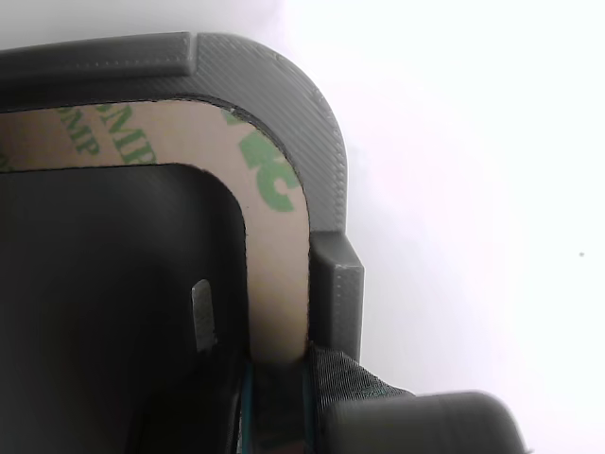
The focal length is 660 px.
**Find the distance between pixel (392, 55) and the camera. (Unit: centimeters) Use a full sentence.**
Seen from the camera, pixel (392, 55) lies at a depth of 19.0 cm.

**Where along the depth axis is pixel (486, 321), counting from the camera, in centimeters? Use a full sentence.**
Looking through the camera, pixel (486, 321) is about 22.3 cm away.

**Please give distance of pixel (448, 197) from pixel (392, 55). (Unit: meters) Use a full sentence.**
Taking depth into account, pixel (448, 197) and pixel (392, 55) are 0.049 m apart.

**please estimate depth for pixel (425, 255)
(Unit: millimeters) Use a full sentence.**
The depth of pixel (425, 255) is 212 mm.

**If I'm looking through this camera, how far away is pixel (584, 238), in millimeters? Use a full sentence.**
Pixel (584, 238) has a depth from the camera of 218 mm.

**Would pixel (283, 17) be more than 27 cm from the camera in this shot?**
No

